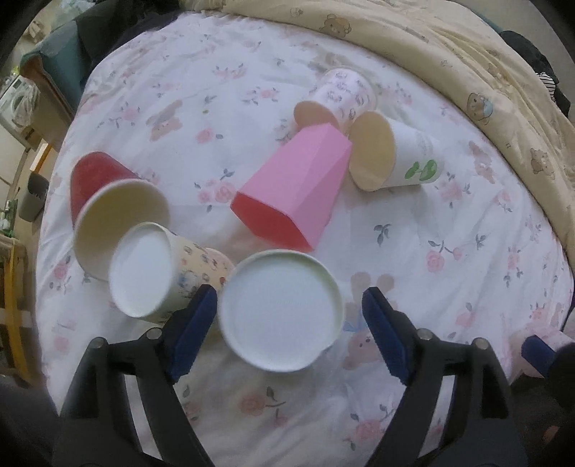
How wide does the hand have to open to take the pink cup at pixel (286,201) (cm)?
5.6 cm
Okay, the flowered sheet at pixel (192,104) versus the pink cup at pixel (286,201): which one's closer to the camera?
The pink cup
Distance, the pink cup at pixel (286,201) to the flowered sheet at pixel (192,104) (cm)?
21.6 cm
